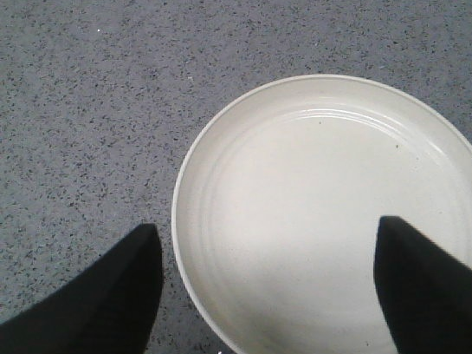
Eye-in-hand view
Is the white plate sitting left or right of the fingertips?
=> Right.
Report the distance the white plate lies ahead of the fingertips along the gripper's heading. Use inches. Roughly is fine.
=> 6 in.
